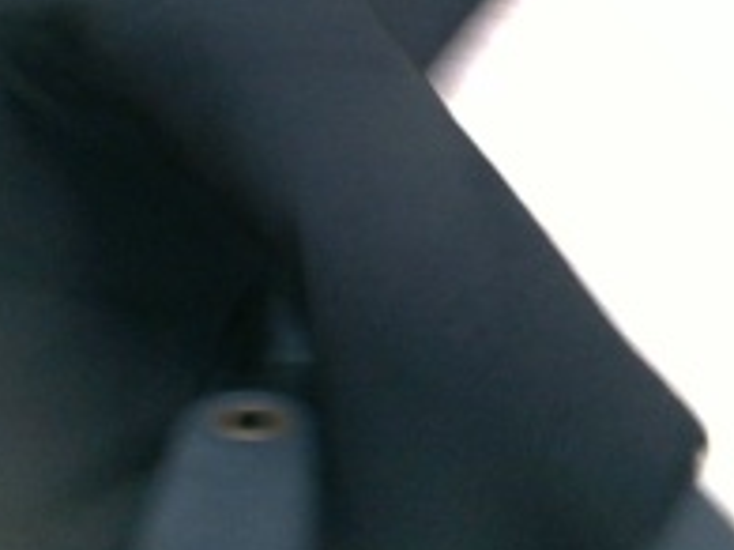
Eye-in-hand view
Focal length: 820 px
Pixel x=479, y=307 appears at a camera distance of 7.9 cm.
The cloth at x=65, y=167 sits 18.3 cm from the camera.
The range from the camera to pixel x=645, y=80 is 28.6 cm.
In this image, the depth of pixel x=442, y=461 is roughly 7.3 cm.
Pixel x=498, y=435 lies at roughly 7.3 cm from the camera.
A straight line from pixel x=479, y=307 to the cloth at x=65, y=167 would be 13.4 cm long.
